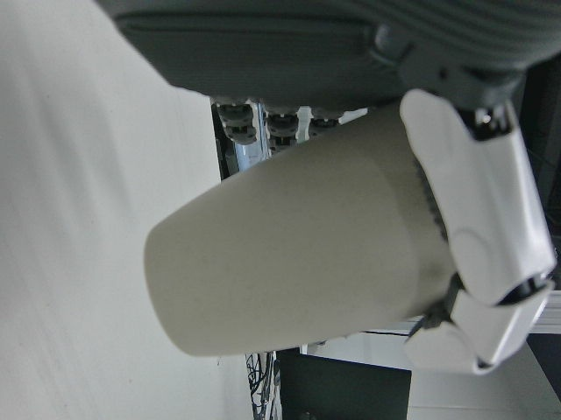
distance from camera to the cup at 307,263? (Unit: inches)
about 4.3 inches
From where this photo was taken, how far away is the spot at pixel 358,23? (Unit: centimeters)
about 7.4 centimeters
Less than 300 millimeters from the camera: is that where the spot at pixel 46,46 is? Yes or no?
yes
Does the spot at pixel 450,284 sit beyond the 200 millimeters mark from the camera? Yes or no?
no
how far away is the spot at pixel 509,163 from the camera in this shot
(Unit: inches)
about 2.9 inches
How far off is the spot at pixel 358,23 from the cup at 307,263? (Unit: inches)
about 2.4 inches
